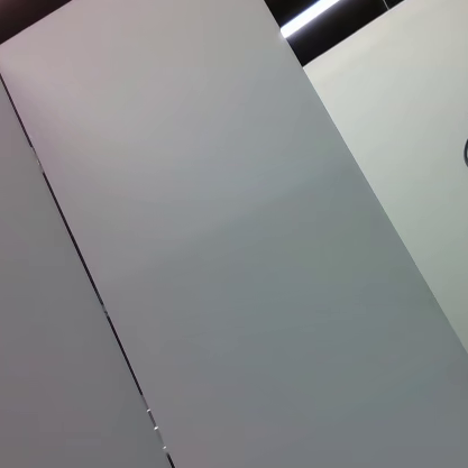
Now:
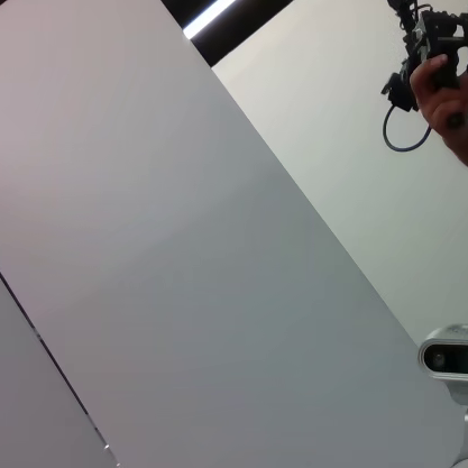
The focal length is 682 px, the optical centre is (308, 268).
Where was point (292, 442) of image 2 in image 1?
[332, 440]
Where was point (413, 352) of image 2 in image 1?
[465, 369]
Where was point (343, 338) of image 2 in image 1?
[397, 343]
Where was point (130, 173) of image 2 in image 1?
[208, 155]
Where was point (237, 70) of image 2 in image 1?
[326, 72]
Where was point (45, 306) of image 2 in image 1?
[112, 274]
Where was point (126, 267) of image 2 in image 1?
[192, 246]
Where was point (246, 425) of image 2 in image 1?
[288, 417]
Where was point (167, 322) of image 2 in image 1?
[225, 304]
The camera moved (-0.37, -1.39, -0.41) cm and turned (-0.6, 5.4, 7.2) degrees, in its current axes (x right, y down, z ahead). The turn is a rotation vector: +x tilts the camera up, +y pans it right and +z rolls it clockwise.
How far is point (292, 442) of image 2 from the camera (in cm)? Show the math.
Same point in image 1: (332, 440)
Lens distortion: small
Without the rotation = (332, 440) rotated by (0.6, -5.4, -7.2) degrees = (289, 432)
Disparity in y = 432 - 442 = -10 px
Pixels from centre = 432 - 268 = 164 px
Depth = (focal length * move down - pixels from centre * move ahead) / disparity = (682 * (-1.39) - 164 * (-0.41)) / (-10) = (-947.98 - (-67.24)) / (-10) = -880.74 / (-10) = 88.1 cm
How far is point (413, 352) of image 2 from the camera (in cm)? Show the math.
Same point in image 1: (465, 369)
Lens distortion: small
Without the rotation = (465, 369) rotated by (0.6, -5.4, -7.2) degrees = (409, 344)
Disparity in y = 344 - 352 = -8 px, too small to triangulate
Depth by eye ≈ 86.7 cm
